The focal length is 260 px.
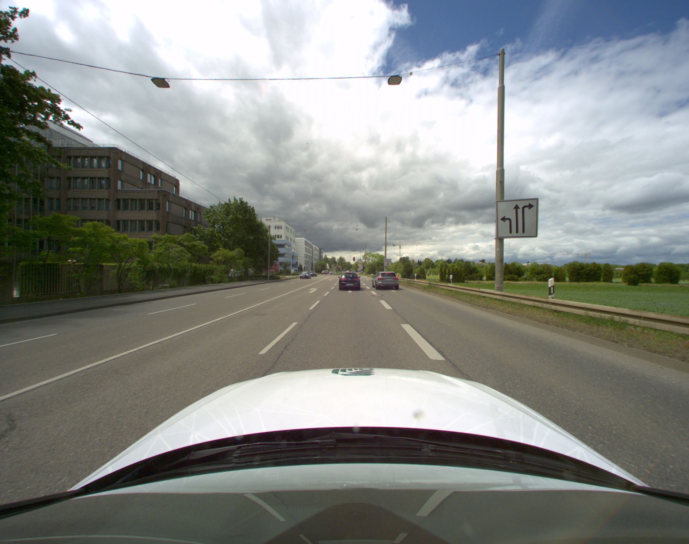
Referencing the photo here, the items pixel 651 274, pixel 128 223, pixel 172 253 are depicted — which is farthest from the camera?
pixel 651 274

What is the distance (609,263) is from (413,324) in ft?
305

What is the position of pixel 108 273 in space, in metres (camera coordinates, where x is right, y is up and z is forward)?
(-18.04, -0.25, 19.32)

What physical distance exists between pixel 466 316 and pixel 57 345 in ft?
34.3

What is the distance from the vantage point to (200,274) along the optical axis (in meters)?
28.7

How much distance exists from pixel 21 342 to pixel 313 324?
6624 millimetres

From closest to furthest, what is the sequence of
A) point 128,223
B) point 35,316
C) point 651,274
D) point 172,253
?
point 35,316
point 172,253
point 128,223
point 651,274

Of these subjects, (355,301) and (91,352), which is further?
(355,301)

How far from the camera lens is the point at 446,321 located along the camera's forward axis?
7.66 metres

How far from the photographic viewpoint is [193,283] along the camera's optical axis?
2797 cm

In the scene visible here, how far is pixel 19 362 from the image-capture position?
4.49 meters

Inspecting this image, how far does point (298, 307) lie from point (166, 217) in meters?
37.1

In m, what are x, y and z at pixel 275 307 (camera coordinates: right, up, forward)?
(-3.14, -1.56, 11.02)

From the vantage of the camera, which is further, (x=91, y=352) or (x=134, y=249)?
(x=134, y=249)

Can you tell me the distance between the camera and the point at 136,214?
36733mm

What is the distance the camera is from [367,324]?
735cm

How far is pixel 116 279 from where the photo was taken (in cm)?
1657

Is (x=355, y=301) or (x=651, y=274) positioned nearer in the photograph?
(x=355, y=301)

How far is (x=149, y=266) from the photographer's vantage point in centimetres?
2169

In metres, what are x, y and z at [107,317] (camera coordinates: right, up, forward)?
(-8.58, -1.63, 9.15)

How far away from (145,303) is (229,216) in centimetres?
2459

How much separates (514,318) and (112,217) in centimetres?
4918

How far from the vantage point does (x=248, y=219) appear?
39.1 meters
